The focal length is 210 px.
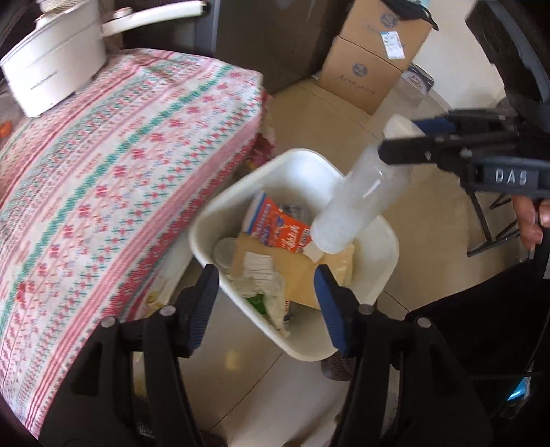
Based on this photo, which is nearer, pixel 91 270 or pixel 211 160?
pixel 91 270

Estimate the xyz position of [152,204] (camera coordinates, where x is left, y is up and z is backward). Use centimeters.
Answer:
(10.2, 1.1, -17.1)

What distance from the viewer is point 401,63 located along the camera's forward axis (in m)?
0.582

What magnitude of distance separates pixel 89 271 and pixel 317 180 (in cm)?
32.4

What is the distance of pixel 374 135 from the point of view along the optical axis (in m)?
0.801

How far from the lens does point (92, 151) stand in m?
0.181

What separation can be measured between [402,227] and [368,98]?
63.3cm

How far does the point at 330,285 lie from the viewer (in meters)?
0.096

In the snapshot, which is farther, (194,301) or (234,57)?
(234,57)

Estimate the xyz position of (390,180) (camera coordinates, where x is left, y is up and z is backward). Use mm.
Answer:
(-95, 28, -140)

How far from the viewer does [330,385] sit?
0.383 m

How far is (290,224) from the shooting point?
0.327m

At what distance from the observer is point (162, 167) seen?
18.7cm

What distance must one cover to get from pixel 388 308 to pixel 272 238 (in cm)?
44.1

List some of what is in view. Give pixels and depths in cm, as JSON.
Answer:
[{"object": "red carton", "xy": [280, 225], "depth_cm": 32.5}, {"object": "crumpled white paper", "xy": [263, 280], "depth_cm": 26.2}, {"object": "white bin", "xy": [387, 241], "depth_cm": 27.5}, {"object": "frosted plastic bottle", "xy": [358, 206], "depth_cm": 17.6}]

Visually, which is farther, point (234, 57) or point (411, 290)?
point (411, 290)

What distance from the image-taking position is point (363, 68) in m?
0.690

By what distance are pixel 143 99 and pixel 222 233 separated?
0.757 feet
